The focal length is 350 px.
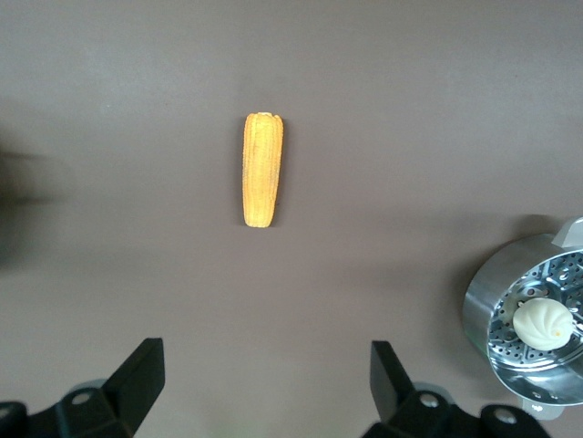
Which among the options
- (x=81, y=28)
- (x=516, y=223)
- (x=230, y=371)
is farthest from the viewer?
(x=230, y=371)

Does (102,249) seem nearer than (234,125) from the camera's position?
No

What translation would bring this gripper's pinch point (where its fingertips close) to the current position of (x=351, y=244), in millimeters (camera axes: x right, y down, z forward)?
(97, -24, 369)

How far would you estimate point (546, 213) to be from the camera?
0.519 meters

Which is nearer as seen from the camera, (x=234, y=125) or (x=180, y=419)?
(x=234, y=125)

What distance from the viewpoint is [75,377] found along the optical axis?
1.956ft

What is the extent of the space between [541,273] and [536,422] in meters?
0.545

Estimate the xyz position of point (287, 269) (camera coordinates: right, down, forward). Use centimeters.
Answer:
(-1.0, 7.6, 54.4)

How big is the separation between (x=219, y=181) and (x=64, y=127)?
23.2 centimetres

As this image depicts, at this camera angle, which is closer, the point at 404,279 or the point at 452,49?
the point at 452,49

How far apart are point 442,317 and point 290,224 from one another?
287mm

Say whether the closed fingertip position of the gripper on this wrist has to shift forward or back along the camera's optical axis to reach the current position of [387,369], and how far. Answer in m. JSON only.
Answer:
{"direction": "back", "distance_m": 0.041}

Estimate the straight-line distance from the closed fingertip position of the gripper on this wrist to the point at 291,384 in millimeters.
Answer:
483

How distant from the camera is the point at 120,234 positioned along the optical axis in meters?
0.533

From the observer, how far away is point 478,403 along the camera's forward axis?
1.975ft

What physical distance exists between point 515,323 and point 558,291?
0.082m

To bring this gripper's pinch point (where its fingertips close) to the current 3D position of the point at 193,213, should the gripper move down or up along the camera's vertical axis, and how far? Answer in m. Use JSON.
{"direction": "up", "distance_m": 0.071}

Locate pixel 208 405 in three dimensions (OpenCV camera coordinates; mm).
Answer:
(-149, 321, 607)

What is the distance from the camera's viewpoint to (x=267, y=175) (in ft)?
1.514

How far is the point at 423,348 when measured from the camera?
0.576 meters

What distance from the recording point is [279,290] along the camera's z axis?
55.3cm

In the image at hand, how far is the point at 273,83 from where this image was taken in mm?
478

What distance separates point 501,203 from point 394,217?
0.158 meters

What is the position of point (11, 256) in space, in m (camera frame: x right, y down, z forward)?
(-0.440, 0.057, 0.544)

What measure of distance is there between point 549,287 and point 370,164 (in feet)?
1.131

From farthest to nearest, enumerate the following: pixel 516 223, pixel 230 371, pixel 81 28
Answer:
pixel 230 371
pixel 516 223
pixel 81 28

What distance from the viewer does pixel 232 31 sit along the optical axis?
0.463 meters
